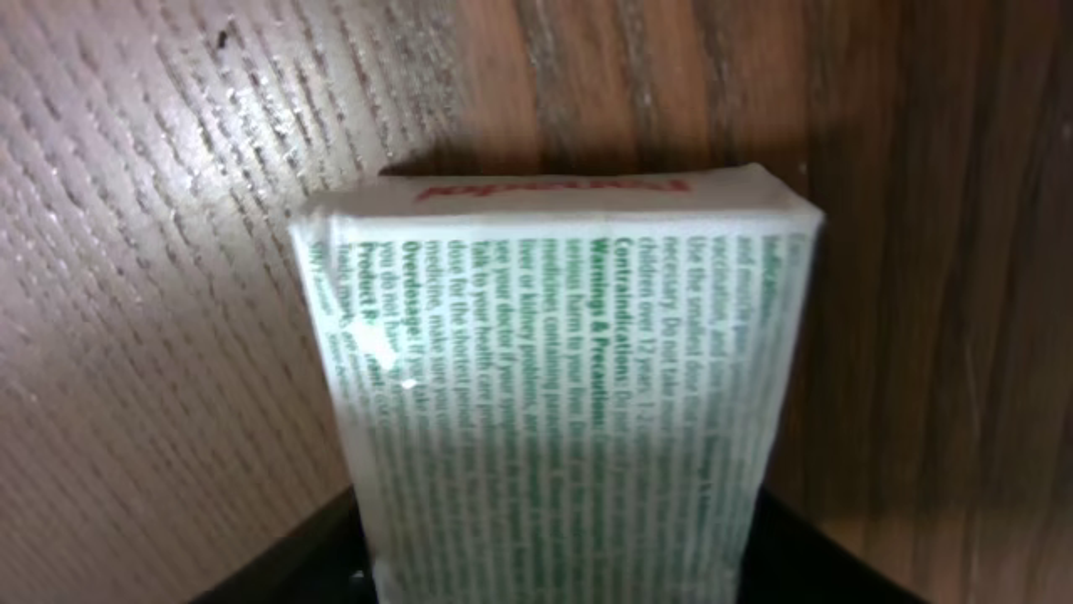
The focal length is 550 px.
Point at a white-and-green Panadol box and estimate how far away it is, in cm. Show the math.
Pixel: (557, 312)
Edges: (332, 397), (785, 382)
Size in the image = sqrt((785 - 332)^2 + (397 - 382)^2) = 453 px
Real size: about 5.2 cm
Depth = focal length * real size / size in the image = 550 * 5.2 / 453 = 6.3 cm
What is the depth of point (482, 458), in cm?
6.5
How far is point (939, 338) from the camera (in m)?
0.08
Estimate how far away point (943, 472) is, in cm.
9.5
